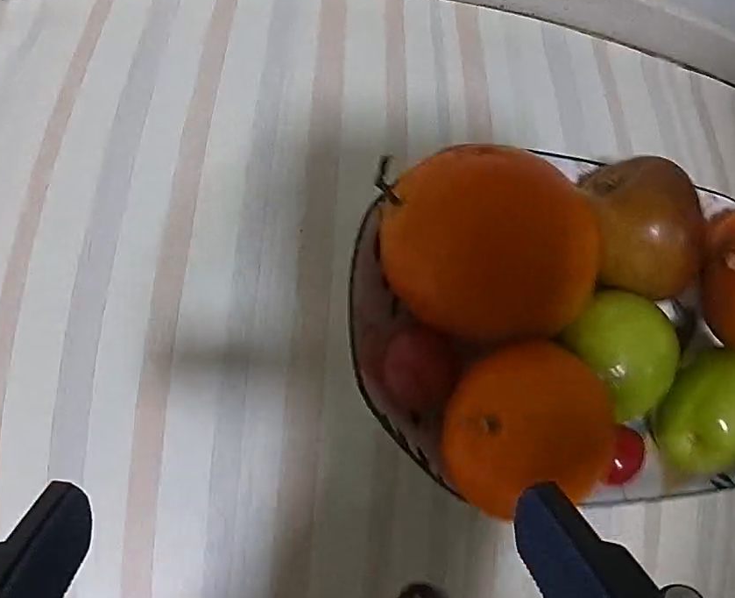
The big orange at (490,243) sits 16.6 centimeters from the camera.
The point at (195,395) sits 21.2 centimeters from the camera.
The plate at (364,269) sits 20.7 centimeters from the camera.
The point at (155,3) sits 27.0 centimeters from the camera.
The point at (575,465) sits 15.9 centimeters from the camera.
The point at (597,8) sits 29.1 centimeters from the camera.
